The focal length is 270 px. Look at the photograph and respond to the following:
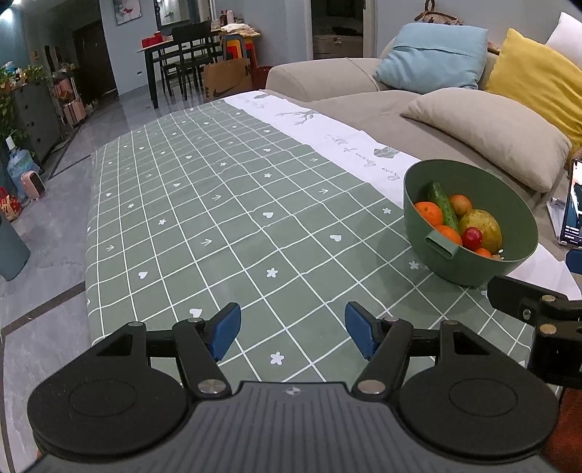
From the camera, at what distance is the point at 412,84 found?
84.8cm

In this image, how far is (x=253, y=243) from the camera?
353 millimetres

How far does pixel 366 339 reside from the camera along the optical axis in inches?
4.05

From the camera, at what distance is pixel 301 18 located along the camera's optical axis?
1.818 m

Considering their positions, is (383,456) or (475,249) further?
(475,249)

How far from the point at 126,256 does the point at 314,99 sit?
78.0cm

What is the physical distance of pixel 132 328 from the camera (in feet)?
0.274

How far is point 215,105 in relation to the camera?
823mm

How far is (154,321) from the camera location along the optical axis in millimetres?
276

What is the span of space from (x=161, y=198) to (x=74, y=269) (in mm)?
864

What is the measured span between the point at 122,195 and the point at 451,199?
593 millimetres

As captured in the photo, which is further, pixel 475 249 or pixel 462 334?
pixel 475 249

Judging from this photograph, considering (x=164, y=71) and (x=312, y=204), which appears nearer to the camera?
(x=312, y=204)

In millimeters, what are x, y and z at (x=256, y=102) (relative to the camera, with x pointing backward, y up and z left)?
(-805, 464, 119)

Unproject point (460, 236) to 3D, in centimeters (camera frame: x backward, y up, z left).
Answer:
(-26.0, 0.8, -18.6)

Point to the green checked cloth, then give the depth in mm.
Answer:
[203, 204], 422 mm

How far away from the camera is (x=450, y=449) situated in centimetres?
3.5

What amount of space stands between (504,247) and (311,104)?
0.685 m
